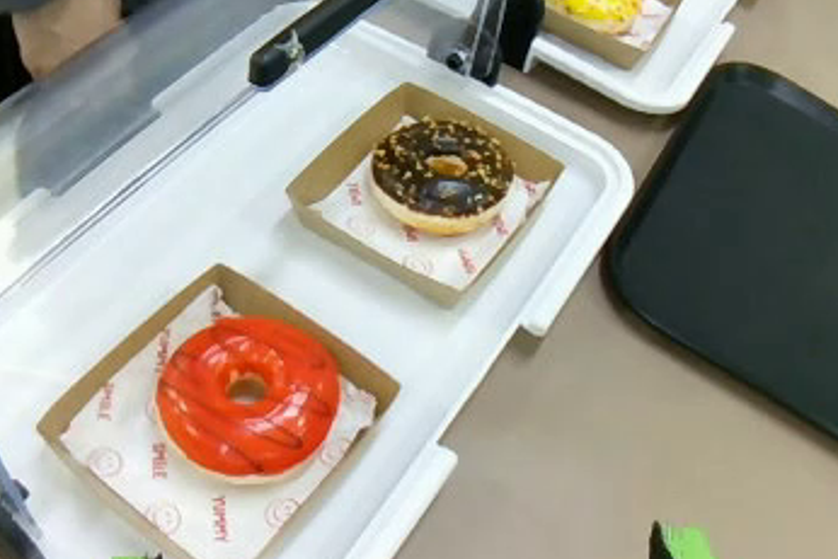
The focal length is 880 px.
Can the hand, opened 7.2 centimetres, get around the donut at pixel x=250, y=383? no
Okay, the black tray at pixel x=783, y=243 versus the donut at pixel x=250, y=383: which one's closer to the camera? The donut is nearer the lens.
